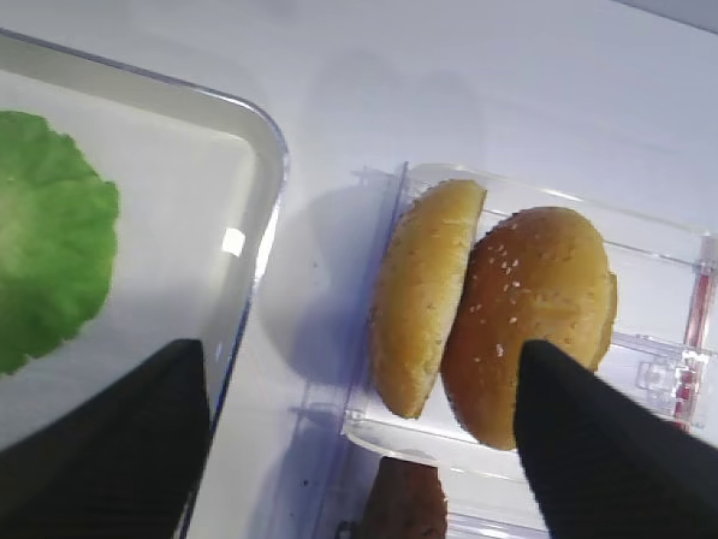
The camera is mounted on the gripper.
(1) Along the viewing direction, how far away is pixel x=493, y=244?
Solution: around 8.9 inches
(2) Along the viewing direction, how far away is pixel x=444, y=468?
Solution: around 11.2 inches
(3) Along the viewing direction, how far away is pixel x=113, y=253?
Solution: around 10.3 inches
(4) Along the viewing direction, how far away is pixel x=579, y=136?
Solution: around 11.9 inches
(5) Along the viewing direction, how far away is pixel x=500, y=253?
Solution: around 8.6 inches
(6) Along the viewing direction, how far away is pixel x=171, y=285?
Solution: around 10.5 inches
